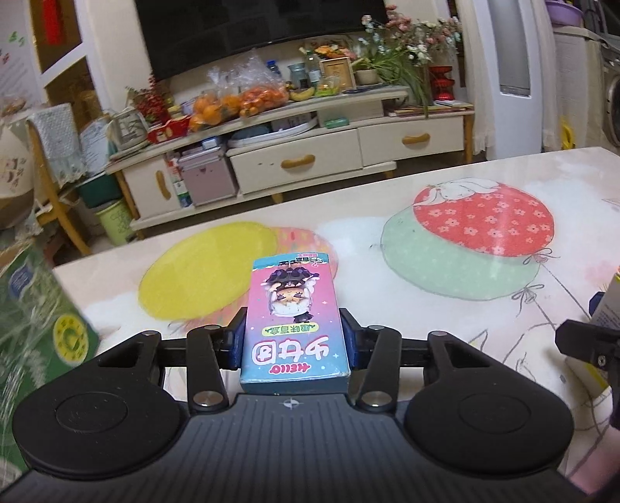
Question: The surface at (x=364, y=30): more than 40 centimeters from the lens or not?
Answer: Yes

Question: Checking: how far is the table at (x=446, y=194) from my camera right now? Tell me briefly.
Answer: 26 centimeters from the camera.

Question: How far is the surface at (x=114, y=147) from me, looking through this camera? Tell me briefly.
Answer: Approximately 109 centimeters.

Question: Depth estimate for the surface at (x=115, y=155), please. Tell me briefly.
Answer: Roughly 110 centimeters.

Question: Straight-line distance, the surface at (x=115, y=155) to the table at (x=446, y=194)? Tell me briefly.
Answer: Around 135 centimeters, point to point.

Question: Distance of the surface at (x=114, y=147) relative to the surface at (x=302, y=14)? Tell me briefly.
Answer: About 109 centimeters, straight-line.

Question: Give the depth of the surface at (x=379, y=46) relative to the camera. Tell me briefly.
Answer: Roughly 111 centimeters.

